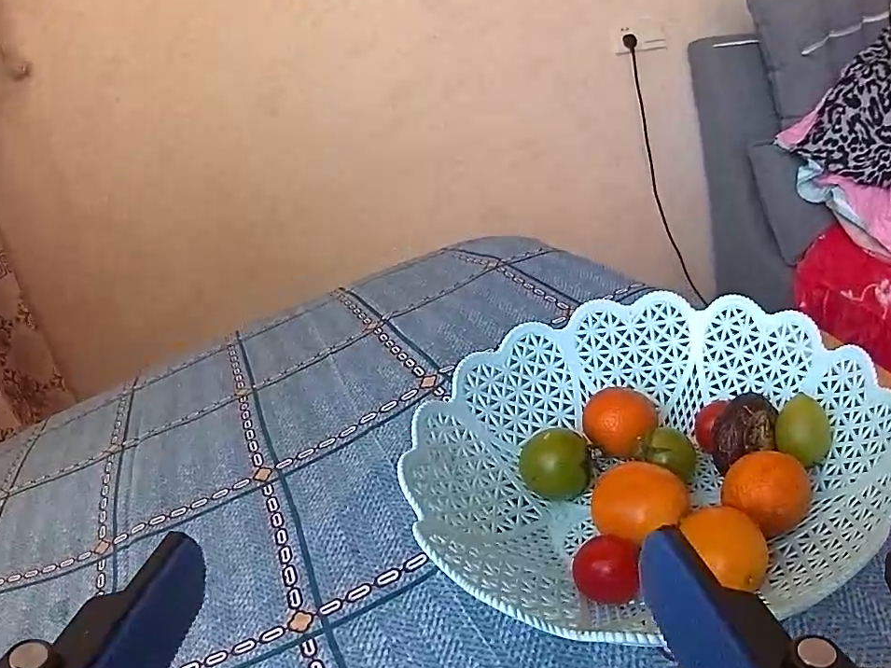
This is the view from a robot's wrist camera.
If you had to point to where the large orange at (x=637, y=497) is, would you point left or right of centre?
Right.
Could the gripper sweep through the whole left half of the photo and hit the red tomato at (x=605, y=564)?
No.
